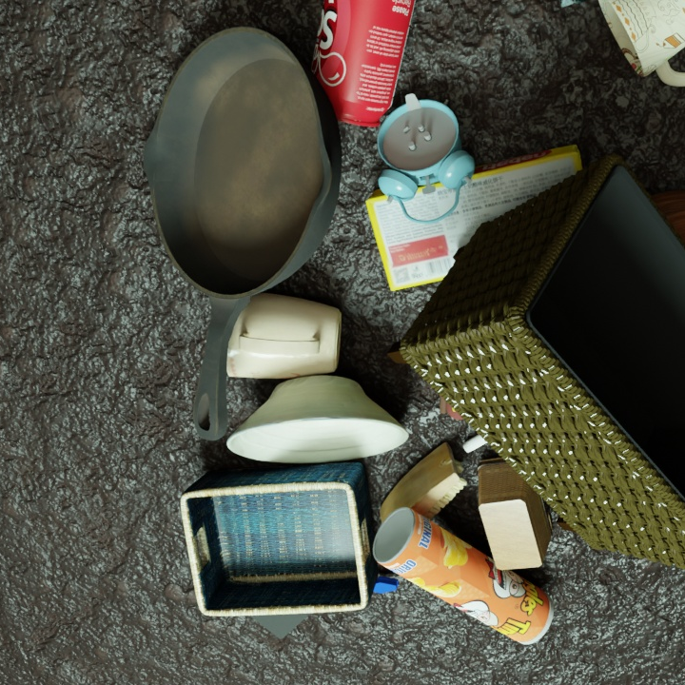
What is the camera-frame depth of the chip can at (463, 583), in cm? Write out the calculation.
Edges: (379, 526), (551, 624)
Real size parallel to the image plane ≈ 20.9 cm
Apparent size = sqrt((551 - 379)^2 + (624 - 526)^2) = 198 px
Focal length ≈ 870 px
Distance from the camera = focal length * real size / apparent size = 870 * 20.9 / 198 = 91.8 cm
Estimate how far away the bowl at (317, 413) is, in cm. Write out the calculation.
Edges: (226, 444), (404, 428)
Real size parallel to the image plane ≈ 17.9 cm
Apparent size = sqrt((404 - 226)^2 + (444 - 428)^2) = 179 px
Distance from the camera = focal length * real size / apparent size = 870 * 17.9 / 179 = 87.0 cm
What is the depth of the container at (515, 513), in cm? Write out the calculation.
Edges: (497, 457), (530, 568)
Real size parallel to the image plane ≈ 12.1 cm
Apparent size = sqrt((530 - 497)^2 + (568 - 457)^2) = 116 px
Distance from the camera = focal length * real size / apparent size = 870 * 12.1 / 116 = 90.8 cm
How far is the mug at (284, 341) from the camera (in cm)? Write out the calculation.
Edges: (230, 337), (340, 337)
Real size parallel to the image plane ≈ 10.6 cm
Apparent size = 340 - 230 = 110 px
Distance from the camera = focal length * real size / apparent size = 870 * 10.6 / 110 = 83.8 cm
